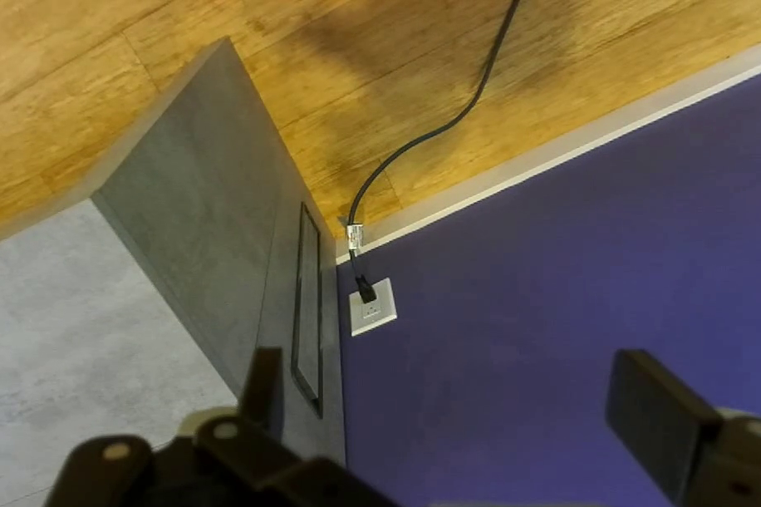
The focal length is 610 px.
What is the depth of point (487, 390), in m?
0.74
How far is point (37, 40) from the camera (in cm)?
103.7
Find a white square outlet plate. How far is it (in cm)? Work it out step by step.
Pixel: (369, 314)
Edges: (350, 315), (393, 297)
Span in the image = √((393 - 350)² + (315 - 297)²) = 47 px
Physical span ≈ 7.6 cm
Distance from the camera = focal length · physical span / span in the image = 610 · 7.6 / 47 = 98.6 cm
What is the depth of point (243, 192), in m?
0.76
